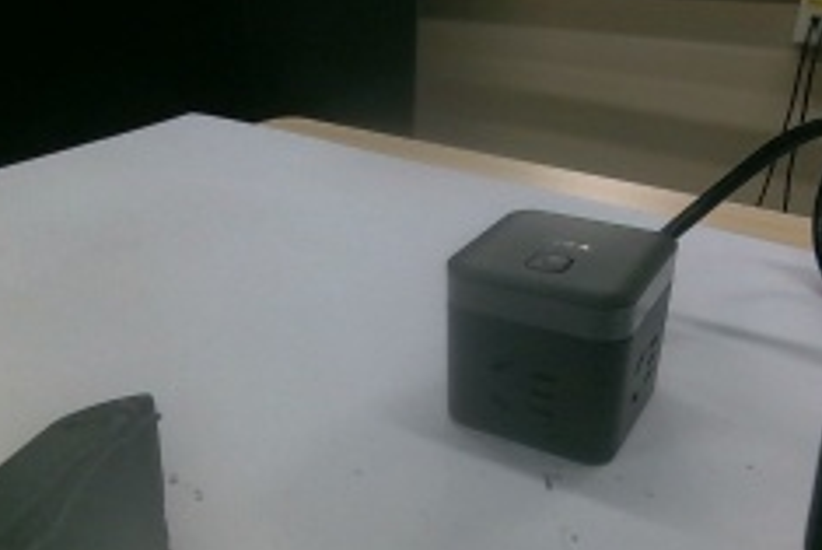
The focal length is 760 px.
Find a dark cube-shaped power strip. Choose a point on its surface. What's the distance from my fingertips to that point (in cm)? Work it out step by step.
Where the fingertips would meet: at (475, 425), depth ~ 11.2 cm
Dark cube-shaped power strip: at (561, 278), depth ~ 21.9 cm
Forward = object depth - fingertip depth = 21.9 - 11.2 = 10.7 cm
Right of the fingertips ~ 3.3 cm
Down from the fingertips ~ -3.6 cm
Straight-line distance = sqrt(forward**2 + right**2 + down**2) = sqrt(10.7**2 + 3.3**2 + (-3.6)**2) = 11.8 cm
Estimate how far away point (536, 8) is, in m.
1.466
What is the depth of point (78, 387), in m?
0.283
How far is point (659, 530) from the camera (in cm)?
21.2
